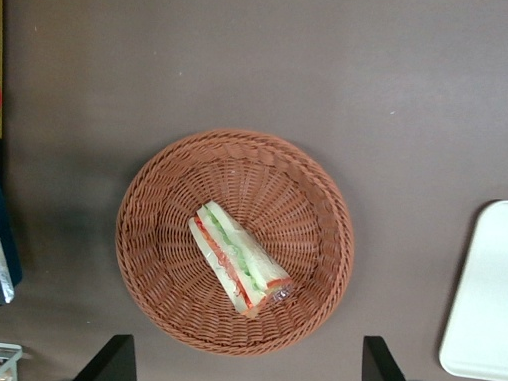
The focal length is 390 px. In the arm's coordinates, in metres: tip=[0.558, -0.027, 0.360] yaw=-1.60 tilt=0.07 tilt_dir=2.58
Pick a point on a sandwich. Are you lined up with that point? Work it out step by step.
Sandwich: at (238, 259)
Going straight down, the gripper lands at: (278, 197)
Offset right in the picture ~ -0.043 m
Offset up in the picture ~ -0.056 m
Picture right, in the arm's axes = (cos(yaw), sin(yaw)) = (cos(-1.60), sin(-1.60)) = (-0.029, -1.000)
Picture up, in the arm's axes = (-sin(yaw), cos(yaw)) = (1.000, -0.029)
Move = offset right * picture right + offset up * picture up = -0.043 * (-0.029, -1.000) + (-0.056) * (1.000, -0.029) = (-0.055, 0.045) m
Target = tip + move = (0.558, -0.027) + (-0.055, 0.045) = (0.503, 0.018) m
Distance to move = sqrt((-0.055)**2 + 0.045**2) = 0.071 m
Lined up (within 0.02 m)? 0.071 >= 0.02, so no
